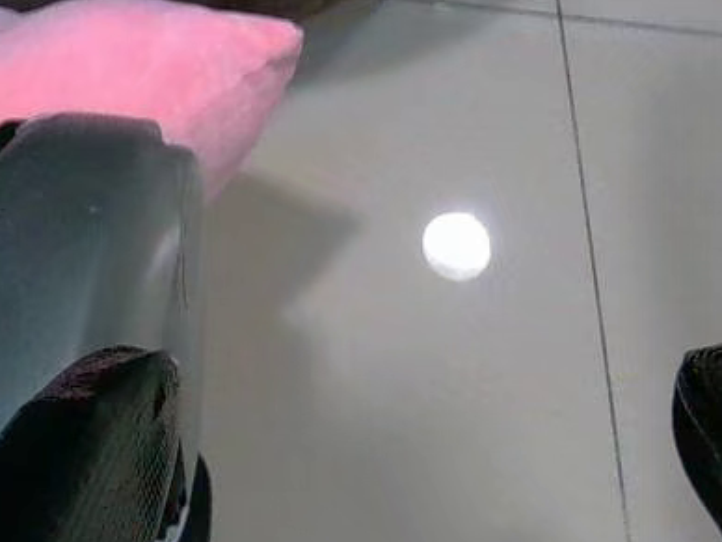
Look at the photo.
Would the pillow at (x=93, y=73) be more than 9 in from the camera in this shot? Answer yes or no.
yes

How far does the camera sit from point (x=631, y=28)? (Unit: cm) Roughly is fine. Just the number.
78

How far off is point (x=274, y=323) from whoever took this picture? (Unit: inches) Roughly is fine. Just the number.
22

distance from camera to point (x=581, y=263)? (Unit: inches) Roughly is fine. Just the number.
26

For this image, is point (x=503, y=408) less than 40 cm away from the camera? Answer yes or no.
no

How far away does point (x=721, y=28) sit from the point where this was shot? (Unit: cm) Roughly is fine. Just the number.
81

